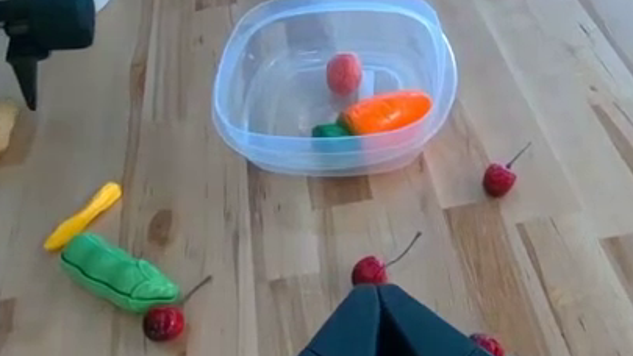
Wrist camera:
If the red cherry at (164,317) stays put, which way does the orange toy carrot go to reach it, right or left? left
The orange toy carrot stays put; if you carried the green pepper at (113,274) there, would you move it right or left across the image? right
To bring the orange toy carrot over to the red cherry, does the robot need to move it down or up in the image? down
